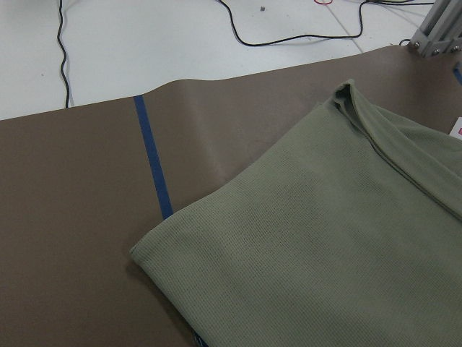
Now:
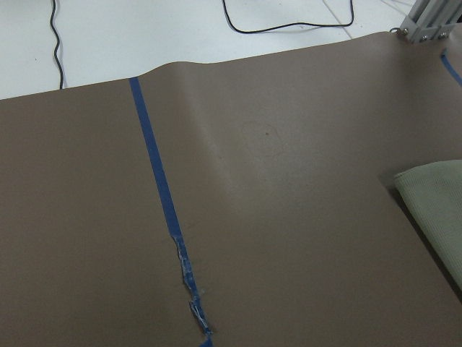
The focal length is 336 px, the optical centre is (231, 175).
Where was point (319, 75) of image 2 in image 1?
[327, 91]
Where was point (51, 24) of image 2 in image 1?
[58, 38]
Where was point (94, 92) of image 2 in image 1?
[98, 111]
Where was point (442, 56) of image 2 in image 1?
[454, 69]
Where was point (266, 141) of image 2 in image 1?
[273, 161]
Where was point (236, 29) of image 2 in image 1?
[243, 42]
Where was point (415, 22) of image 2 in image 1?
[426, 36]
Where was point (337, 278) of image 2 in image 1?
[347, 308]
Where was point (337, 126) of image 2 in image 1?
[346, 144]
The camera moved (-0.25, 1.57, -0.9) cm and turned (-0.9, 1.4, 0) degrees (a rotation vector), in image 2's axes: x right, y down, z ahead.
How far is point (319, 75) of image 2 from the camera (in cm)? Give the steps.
Same point in image 1: (327, 91)
Lens distortion: small
Without the rotation = (327, 91) rotated by (0.9, -1.4, 0) degrees = (319, 86)
Parallax in y = 86 - 75 = 11 px
Pixels from centre = 86 - 175 = -89 px
Depth = (focal length * move down - pixels from centre * move ahead) / parallax = (336 * 1.57 - (-89) * (-0.9)) / 11 = (527.52 - 80.1) / 11 = 447.42 / 11 = 40.7 cm
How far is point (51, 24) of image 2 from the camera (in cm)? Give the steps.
Same point in image 1: (58, 38)
Lens distortion: small
Without the rotation = (58, 38) rotated by (0.9, -1.4, 0) degrees = (46, 30)
Parallax in y = 30 - 24 = 6 px, too small to triangulate
Depth by eye ~ 57.3 cm
